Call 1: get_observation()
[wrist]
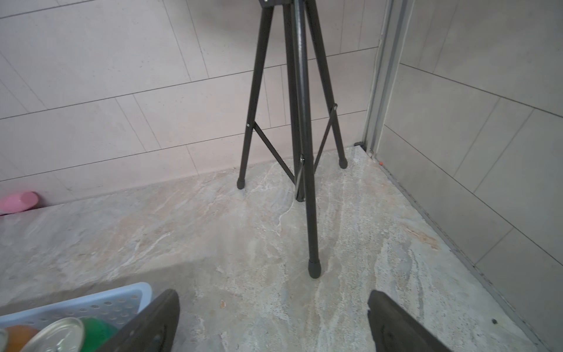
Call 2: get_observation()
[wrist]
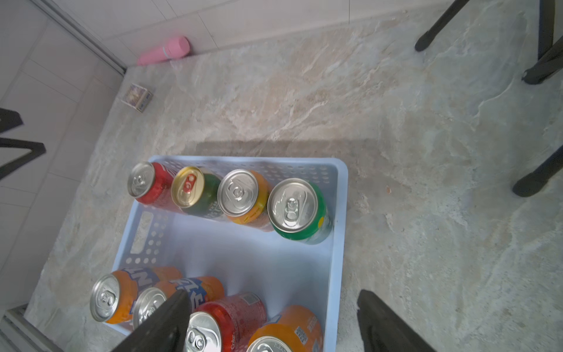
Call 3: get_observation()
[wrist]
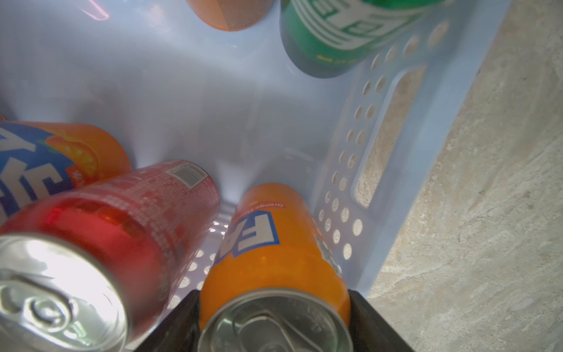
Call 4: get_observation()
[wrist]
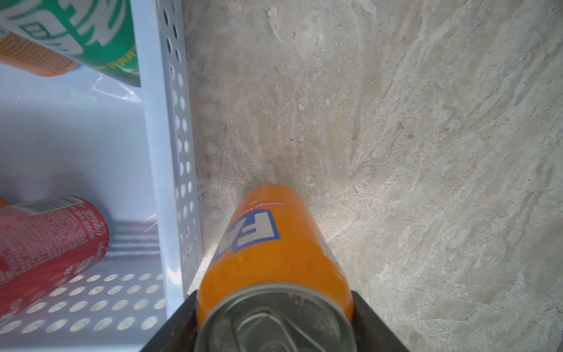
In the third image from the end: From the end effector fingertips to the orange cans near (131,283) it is 275mm.
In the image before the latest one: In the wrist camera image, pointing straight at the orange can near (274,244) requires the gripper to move up.
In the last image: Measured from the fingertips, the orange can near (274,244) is 29mm away.
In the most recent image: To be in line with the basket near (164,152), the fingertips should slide 54mm to the left.
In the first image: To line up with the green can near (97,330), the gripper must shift left.
